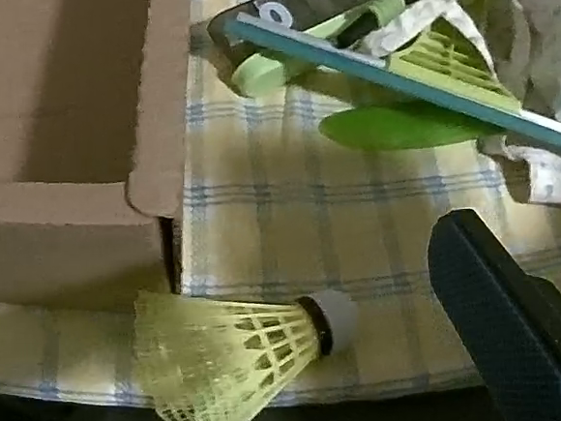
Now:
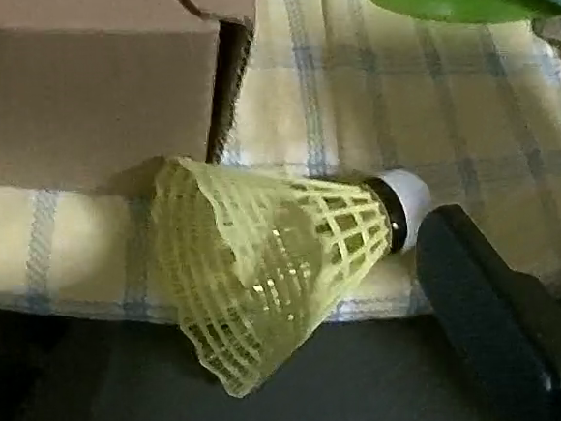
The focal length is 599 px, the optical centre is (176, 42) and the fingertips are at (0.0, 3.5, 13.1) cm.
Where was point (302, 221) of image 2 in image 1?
[236, 339]
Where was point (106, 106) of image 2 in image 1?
[86, 262]
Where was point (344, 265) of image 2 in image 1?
[274, 369]
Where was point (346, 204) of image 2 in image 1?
[279, 322]
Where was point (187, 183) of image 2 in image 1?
[151, 311]
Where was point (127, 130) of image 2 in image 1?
[102, 277]
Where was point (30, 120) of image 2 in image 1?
[33, 268]
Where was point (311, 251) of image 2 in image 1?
[244, 360]
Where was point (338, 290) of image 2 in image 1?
[269, 389]
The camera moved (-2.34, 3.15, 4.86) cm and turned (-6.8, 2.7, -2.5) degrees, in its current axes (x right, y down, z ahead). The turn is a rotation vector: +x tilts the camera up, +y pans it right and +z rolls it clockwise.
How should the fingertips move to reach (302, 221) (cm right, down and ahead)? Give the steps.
Same point in image 1: (236, 339)
Lens distortion: large, but it mostly cancels out here
With the camera's turn undone = (236, 339) rotated by (6.8, -2.7, 2.5) degrees = (195, 256)
Disparity in x = 195 − 302 = -107 px
Pixels from centre = 195 − 176 = 19 px
Depth = (focal length × move right − pixels from centre × move ahead) / disparity = (599 × (-2.34) − 19 × 4.86) / (-107) = (-1401.66 − 92.34) / (-107) = -1494 / (-107) = 14.0 cm
Right of the camera ≈ 3.1 cm
Down from the camera ≈ 4.4 cm
From the fingertips = (right, down, depth) − fingertips = (3.1, 4.4, 14.0) − (0.0, 3.5, 13.1) = (3.1, 0.9, 0.9) cm
Between the fingers? maybe
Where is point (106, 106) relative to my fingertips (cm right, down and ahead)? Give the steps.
Same point in image 1: (86, 262)
Lens distortion: too large to triangulate
Depth by eye ≈ 13.6 cm
Right of the camera = (x − centre x) × depth / focal length = (106 − 176) × 13.6 / 599 = -1.6 cm
Down from the camera = (y − centre y) × depth / focal length = (106 − 42) × 13.6 / 599 = 1.5 cm
From the fingertips = (right, down, depth) − fingertips = (-1.6, 1.5, 13.6) − (0.0, 3.5, 13.1) = (-1.6, -2.0, 0.5) cm
Between the fingers? maybe
